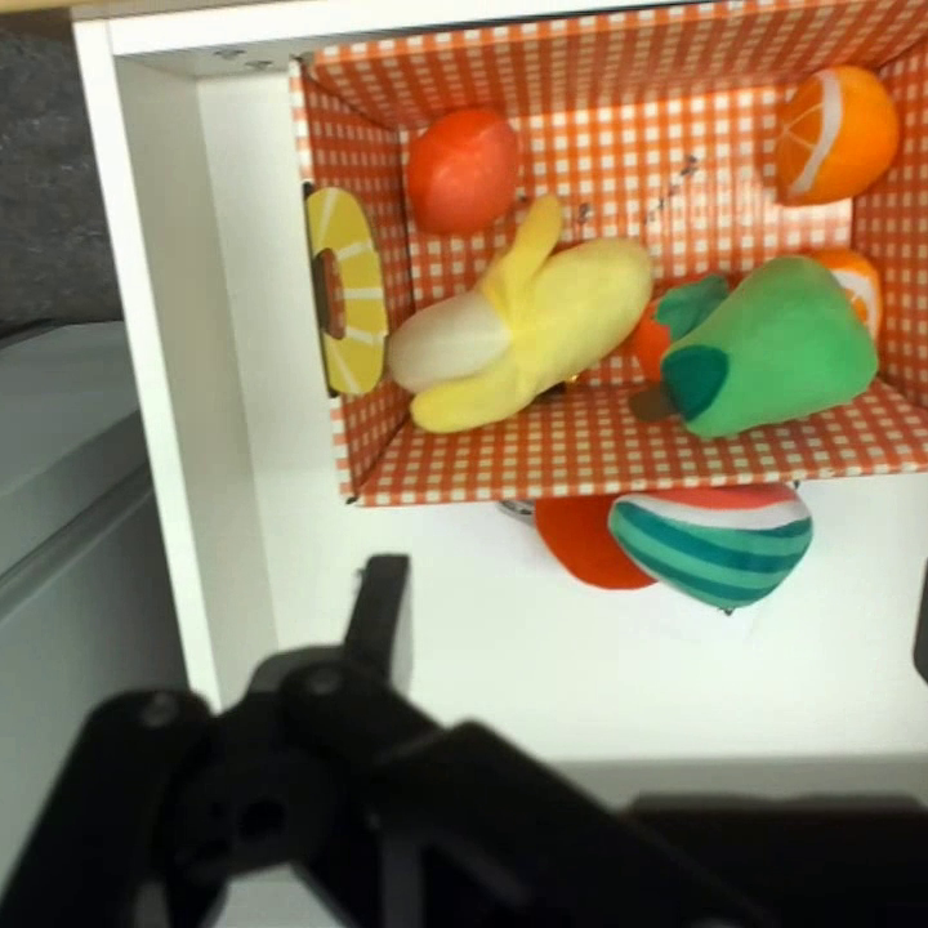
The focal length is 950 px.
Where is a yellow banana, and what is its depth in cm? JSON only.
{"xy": [572, 308], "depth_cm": 40.9}
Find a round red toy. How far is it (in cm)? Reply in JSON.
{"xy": [465, 172], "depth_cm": 40.8}
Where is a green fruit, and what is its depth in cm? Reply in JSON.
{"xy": [789, 348], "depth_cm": 36.4}
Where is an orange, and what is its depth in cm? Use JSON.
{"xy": [843, 134], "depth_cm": 39.0}
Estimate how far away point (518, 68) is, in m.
0.380
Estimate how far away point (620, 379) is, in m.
0.466
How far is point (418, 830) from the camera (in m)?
0.091
